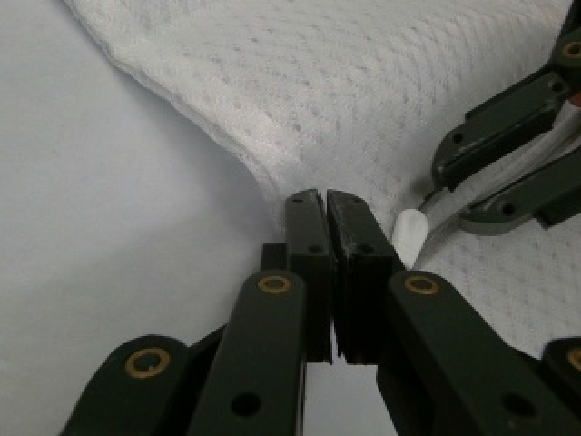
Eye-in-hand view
depth from camera for the spot at pixel (222,307)
Report lengths in centimetres. Answer in a sentence.

The camera is 10.2 cm from the spot at pixel (222,307).

what is distance of the spot at pixel (520,31) to the camera
Report lengths in centimetres. Tell me briefly.

Looks like 14.3 cm.

the depth at the spot at pixel (527,80)? Report lengths in centimetres. Tell me briefly.

Estimated at 11.0 cm.

I'd like the distance from the camera to the spot at pixel (512,217). Report lengths in centimetres. Tell me briefly.

Depth: 10.6 cm.

Using depth, how far is the spot at pixel (287,28) from the spot at pixel (520,31)? Report lengths in centimetres. Tell me briefly.

About 8.9 cm, straight-line.

